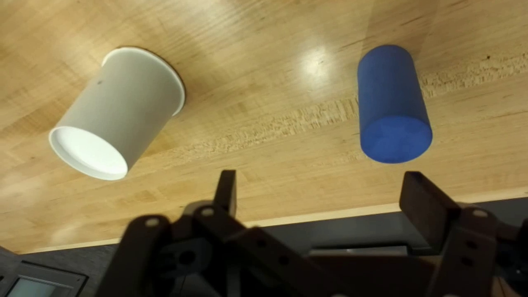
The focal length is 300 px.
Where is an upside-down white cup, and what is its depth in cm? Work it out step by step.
Location: (119, 107)
Opposite edges: (78, 170), (161, 58)
Size in the image = sqrt((161 - 78)**2 + (170 - 58)**2) = 139 px
Physical size ~ 11.1 cm
Depth = focal length * physical size / size in the image = 300 * 11.1 / 139 = 24.0 cm
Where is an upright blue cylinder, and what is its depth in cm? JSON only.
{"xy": [390, 99], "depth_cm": 16.6}
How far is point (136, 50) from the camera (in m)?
0.248
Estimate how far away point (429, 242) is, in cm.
13.5
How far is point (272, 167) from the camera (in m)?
0.324
